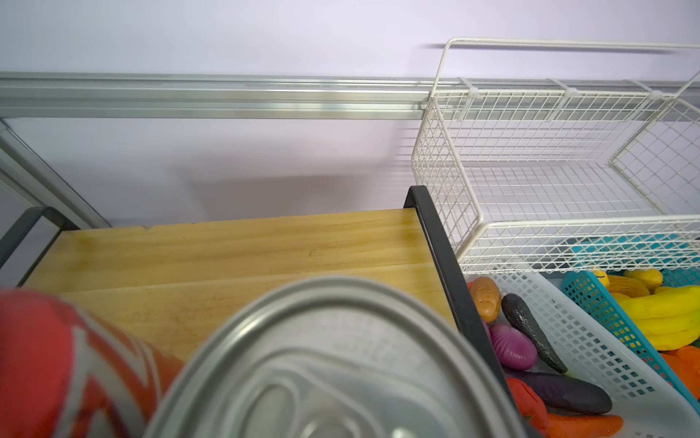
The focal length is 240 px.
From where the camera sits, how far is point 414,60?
242 millimetres

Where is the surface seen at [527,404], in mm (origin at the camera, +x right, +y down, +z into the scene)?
(260, 248, 347)

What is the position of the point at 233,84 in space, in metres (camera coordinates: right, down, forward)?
(-0.110, -0.122, 0.244)

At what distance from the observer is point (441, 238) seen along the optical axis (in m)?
0.17

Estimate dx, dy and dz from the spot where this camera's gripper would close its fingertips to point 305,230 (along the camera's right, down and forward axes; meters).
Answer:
(-0.030, -0.040, 0.105)

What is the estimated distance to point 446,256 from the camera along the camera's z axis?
15.7cm

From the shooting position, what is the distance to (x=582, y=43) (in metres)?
0.24

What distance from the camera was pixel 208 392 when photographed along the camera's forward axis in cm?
7.9

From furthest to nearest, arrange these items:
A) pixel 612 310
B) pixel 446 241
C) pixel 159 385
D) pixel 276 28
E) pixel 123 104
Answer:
pixel 612 310
pixel 123 104
pixel 276 28
pixel 446 241
pixel 159 385

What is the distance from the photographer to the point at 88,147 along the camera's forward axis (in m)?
0.30

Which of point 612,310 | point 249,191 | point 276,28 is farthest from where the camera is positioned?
point 612,310

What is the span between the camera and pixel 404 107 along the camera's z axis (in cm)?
26.0

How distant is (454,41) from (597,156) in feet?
0.90

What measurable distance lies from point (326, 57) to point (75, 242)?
10.11 inches

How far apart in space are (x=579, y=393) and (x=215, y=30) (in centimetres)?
65.5

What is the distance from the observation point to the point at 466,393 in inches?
2.64

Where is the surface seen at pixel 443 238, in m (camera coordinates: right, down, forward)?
(0.067, 0.014, 0.167)

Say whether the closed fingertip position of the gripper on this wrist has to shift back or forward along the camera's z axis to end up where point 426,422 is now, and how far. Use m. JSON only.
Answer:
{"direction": "back", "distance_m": 0.019}

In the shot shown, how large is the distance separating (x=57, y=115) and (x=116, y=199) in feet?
0.49

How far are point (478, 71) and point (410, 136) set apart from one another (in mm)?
95

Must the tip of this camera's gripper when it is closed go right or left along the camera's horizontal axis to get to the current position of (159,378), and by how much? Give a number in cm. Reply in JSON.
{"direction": "left", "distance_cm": 6.4}

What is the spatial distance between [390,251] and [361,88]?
159mm

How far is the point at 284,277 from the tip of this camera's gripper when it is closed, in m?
0.09

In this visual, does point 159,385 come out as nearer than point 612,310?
Yes

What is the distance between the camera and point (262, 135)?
0.31 metres

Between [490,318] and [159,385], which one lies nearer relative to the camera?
[159,385]

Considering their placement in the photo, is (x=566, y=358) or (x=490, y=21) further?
(x=566, y=358)
